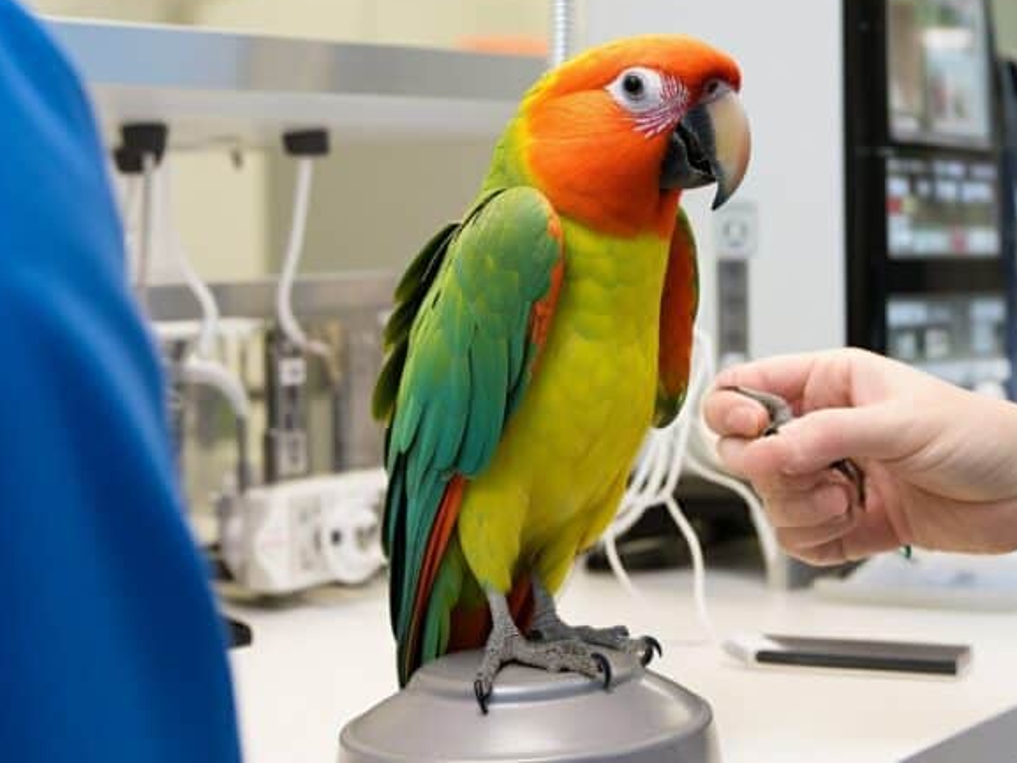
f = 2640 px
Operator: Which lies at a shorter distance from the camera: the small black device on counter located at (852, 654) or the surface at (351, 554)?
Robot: Going with the small black device on counter located at (852, 654).
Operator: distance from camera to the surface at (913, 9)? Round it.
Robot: It's 132 cm away.
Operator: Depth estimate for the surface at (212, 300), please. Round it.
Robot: That's 126 cm.
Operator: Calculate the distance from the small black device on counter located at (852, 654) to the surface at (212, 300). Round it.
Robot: I get 39 cm.
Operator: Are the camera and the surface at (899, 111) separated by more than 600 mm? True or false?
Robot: true
